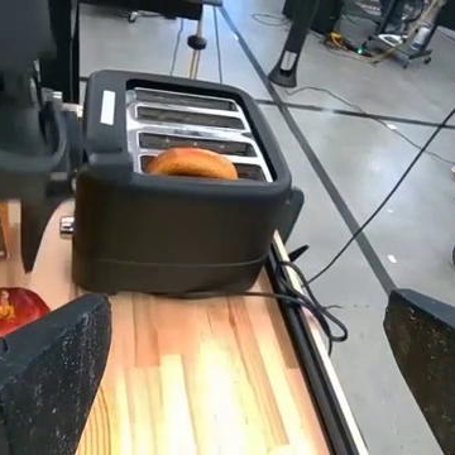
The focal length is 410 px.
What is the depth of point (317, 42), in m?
4.38
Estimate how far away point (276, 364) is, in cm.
46.2
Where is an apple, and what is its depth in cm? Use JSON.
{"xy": [4, 317], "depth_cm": 33.5}
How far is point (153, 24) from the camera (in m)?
3.59
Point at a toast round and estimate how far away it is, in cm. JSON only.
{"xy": [191, 163], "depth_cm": 41.1}
